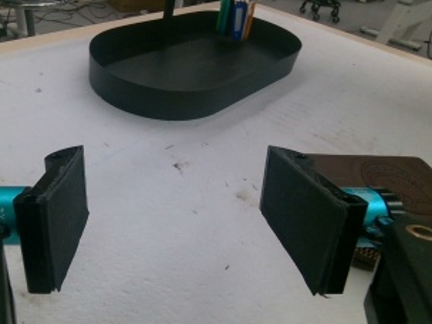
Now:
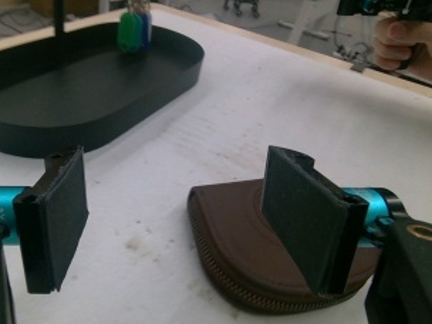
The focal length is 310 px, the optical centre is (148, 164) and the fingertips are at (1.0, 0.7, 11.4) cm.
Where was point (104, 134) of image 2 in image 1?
[212, 104]
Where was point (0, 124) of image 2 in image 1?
[128, 84]
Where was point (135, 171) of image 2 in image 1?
[239, 139]
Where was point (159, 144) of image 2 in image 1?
[259, 120]
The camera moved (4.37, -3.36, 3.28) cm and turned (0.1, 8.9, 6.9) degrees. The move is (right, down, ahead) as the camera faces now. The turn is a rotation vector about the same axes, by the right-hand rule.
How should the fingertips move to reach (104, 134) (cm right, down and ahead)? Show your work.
Match in image 1: (212, 104)
Lens distortion: small
Without the rotation = (212, 104) rotated by (-0.1, -8.9, -6.9) degrees = (156, 101)
Parallax in x = 156 - 104 = 52 px
Pixels from centre = 156 - 148 = 8 px
Depth = (focal length * move right - pixels from centre * move ahead) / parallax = (310 * 4.37 - 8 * 3.28) / 52 = (1354.7 - 26.24) / 52 = 1328.46 / 52 = 25.5 cm
Right of the camera = (x - centre x) * depth / focal length = (104 - 148) * 25.5 / 310 = -3.6 cm
Down from the camera = (y - centre y) * depth / focal length = (134 - 164) * 25.5 / 310 = -2.5 cm
Offset = (right, down, depth) - fingertips = (-3.6, -2.5, 25.5) - (1.0, 0.7, 11.4) = (-4.6, -3.2, 14.1) cm
Between the fingers? no
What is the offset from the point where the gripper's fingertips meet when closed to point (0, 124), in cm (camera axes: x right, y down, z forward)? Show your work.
Match in image 1: (128, 84)
Lens distortion: small
Without the rotation = (128, 84) rotated by (-0.1, -8.9, -6.9) degrees = (69, 89)
Parallax in x = 69 - 0 = 69 px
Pixels from centre = 69 - 148 = -79 px
Depth = (focal length * move right - pixels from centre * move ahead) / parallax = (310 * 4.37 - (-79) * 3.28) / 69 = (1354.7 - (-259.12)) / 69 = 1613.82 / 69 = 23.4 cm
Right of the camera = (x - centre x) * depth / focal length = (0 - 148) * 23.4 / 310 = -11.2 cm
Down from the camera = (y - centre y) * depth / focal length = (124 - 164) * 23.4 / 310 = -3.0 cm
Offset = (right, down, depth) - fingertips = (-11.2, -3.0, 23.4) - (1.0, 0.7, 11.4) = (-12.2, -3.7, 12.0) cm
Between the fingers? no
